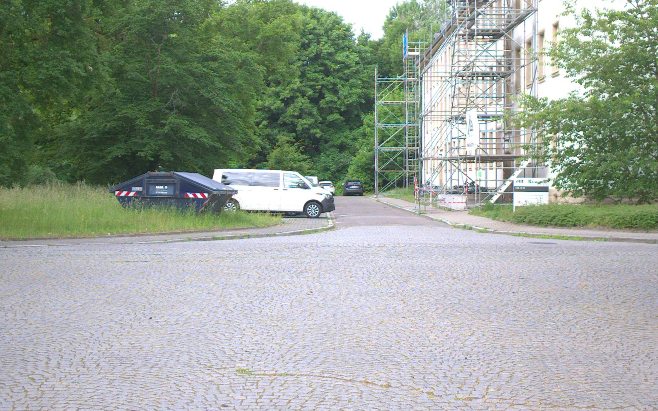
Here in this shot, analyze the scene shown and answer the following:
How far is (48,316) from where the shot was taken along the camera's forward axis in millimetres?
12960

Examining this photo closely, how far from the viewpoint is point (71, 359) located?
9.89m

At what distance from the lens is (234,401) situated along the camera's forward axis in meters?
7.97

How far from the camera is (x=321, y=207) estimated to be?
48.4m

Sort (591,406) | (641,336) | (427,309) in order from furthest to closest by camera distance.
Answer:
(427,309) → (641,336) → (591,406)

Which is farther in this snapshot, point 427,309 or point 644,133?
point 644,133

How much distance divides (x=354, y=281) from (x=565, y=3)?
32.6 meters

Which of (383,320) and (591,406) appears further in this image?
(383,320)

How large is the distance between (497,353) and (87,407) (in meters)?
3.99

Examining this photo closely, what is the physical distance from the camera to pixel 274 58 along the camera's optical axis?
77192mm

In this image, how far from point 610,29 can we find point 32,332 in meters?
28.4

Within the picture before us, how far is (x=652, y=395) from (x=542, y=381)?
81 centimetres

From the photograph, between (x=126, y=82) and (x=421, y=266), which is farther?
(x=126, y=82)

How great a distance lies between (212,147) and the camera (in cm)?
6779

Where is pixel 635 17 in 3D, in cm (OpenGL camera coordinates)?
(942, 558, -3589)

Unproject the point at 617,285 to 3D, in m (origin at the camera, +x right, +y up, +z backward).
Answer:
(4.23, -1.21, -17.09)

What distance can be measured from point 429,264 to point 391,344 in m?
9.59

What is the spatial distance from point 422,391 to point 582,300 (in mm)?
6996

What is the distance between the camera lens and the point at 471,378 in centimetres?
888

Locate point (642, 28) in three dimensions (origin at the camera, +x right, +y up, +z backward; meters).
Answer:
(9.40, 5.11, -34.97)

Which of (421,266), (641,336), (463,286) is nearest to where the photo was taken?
(641,336)

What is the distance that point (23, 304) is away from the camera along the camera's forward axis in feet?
46.8

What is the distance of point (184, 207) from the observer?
3435 centimetres
